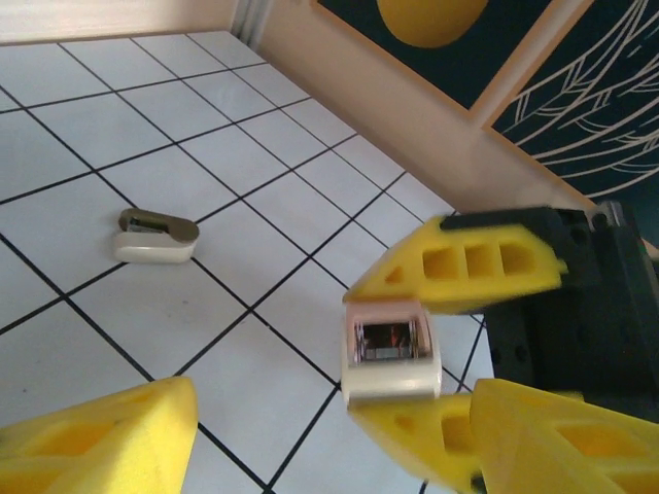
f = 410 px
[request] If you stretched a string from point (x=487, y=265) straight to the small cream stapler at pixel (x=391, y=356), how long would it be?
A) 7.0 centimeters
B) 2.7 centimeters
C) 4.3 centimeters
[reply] C)
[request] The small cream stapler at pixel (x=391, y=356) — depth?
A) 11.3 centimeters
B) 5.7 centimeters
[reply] A)
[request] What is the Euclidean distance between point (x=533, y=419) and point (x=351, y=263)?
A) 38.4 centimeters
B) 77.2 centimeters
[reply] A)
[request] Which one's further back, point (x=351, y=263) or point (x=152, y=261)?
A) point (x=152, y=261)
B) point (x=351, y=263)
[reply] B)
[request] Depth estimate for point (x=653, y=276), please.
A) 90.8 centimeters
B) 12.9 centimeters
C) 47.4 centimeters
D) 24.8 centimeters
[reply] B)
